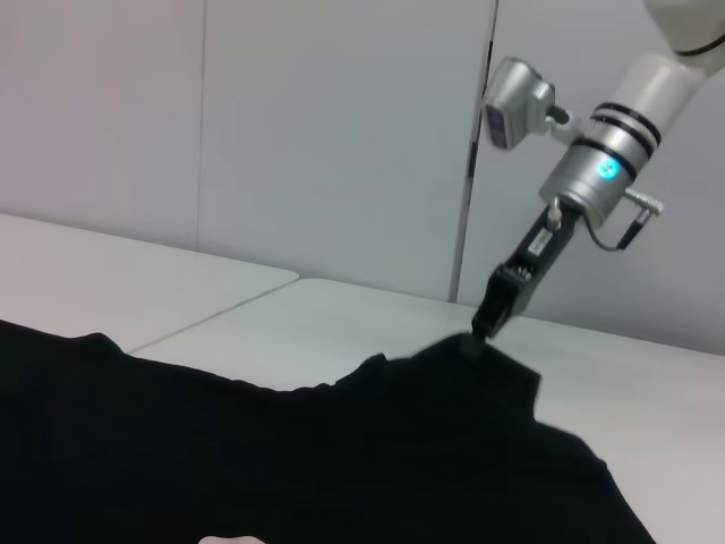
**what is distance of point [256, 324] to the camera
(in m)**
Roughly 0.697 metres.

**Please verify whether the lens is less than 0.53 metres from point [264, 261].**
No.

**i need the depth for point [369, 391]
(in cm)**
Somewhere near 52.8 centimetres.

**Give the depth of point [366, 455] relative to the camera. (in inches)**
Depth: 17.5 inches.

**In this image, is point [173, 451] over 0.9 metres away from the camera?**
No.

